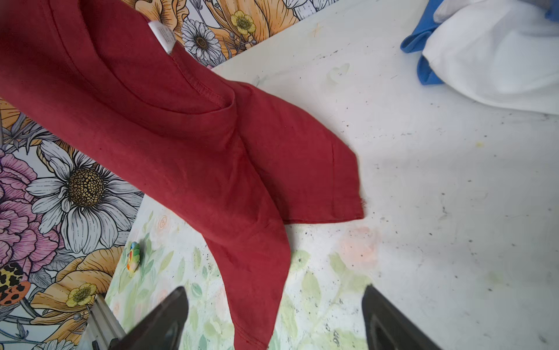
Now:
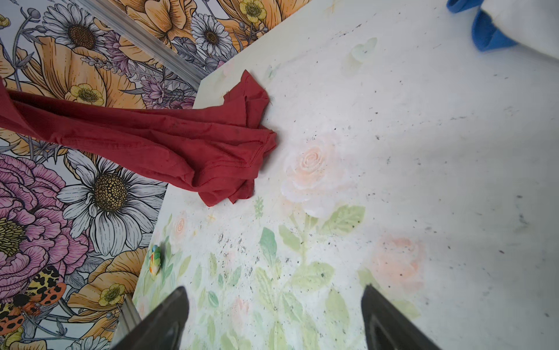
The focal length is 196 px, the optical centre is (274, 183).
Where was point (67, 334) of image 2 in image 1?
[28, 337]
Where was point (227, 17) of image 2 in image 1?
[218, 26]
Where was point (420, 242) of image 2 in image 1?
[376, 229]
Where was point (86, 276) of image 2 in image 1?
[53, 274]
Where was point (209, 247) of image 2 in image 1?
[193, 242]
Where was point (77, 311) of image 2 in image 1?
[41, 312]
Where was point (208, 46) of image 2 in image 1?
[197, 50]
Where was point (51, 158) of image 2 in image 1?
[22, 148]
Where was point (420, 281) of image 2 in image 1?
[375, 259]
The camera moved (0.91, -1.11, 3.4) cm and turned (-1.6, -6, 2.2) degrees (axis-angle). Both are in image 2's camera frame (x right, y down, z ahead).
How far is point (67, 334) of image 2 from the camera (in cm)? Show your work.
Same point in image 1: (28, 337)
Lens distortion: small, but non-square pixels can throw off triangulation
Depth ≈ 51.5 cm
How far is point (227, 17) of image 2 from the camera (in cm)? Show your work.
Same point in image 1: (218, 26)
Lens distortion: small, but non-square pixels can throw off triangulation
Depth ≈ 50.5 cm
